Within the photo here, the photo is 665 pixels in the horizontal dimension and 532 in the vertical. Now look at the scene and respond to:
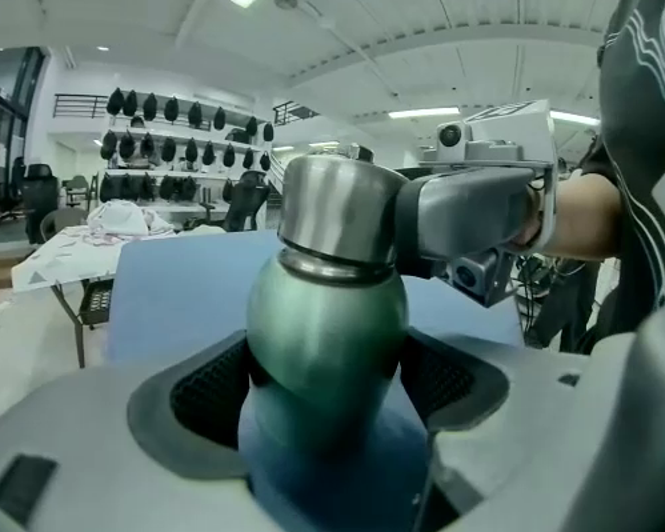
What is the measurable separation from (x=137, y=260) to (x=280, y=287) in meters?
0.34

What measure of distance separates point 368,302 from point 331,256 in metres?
0.03

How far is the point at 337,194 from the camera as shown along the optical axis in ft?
0.25

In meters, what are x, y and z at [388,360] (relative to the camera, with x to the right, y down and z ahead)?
(0.028, 0.048, 0.097)

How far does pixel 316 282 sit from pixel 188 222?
2845 millimetres

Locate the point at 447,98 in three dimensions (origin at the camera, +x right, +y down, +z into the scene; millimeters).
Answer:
(2009, -2749, 2436)

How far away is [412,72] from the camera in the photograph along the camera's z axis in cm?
197.8

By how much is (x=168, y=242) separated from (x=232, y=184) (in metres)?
2.17

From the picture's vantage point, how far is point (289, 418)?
0.10 metres

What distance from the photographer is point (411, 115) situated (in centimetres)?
267.3

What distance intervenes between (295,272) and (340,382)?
0.06 meters

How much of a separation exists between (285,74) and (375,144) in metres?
3.09

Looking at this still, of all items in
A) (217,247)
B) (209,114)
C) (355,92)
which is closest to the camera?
(217,247)

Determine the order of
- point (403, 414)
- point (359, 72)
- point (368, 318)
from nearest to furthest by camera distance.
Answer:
point (368, 318)
point (403, 414)
point (359, 72)

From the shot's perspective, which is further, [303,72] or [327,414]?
[303,72]

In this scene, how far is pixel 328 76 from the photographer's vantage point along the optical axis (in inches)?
86.06

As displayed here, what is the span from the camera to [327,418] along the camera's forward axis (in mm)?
97

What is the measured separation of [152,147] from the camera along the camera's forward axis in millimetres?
1322

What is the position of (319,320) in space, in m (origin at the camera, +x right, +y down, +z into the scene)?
(-0.005, 0.023, 0.085)

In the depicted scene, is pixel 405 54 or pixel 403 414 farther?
pixel 405 54

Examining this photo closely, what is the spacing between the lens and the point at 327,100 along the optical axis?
3.21 meters

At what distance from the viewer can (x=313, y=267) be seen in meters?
0.09

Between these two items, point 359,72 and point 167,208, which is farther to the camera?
point 359,72
